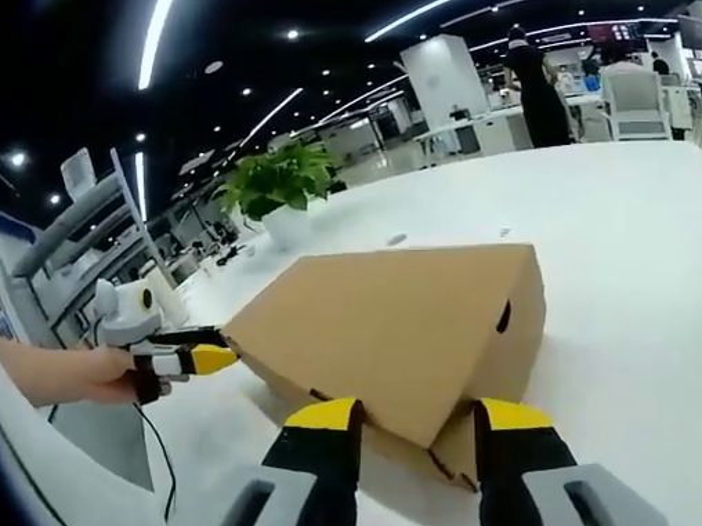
distance from camera to point 387,427?
Answer:
roughly 4.3 inches
What's the distance from my viewpoint to point 579,416?
Answer:
roughly 5.1 inches
Would you say point 340,98 is behind point 243,385, depth-wise, from the camera's view? Write 1 for yes and 0 for no.
Answer:
1
What's the distance from my viewpoint to point 243,138?
Answer:
roughly 211.4 inches
Out of point 575,336 and point 517,37, which one is the farther away?
Answer:
point 517,37
Checking: how far is point 340,98 from point 243,385?
Answer:
roughly 239.4 inches
Say how far point 243,138 is from point 575,336.
Answer:
roughly 248.7 inches
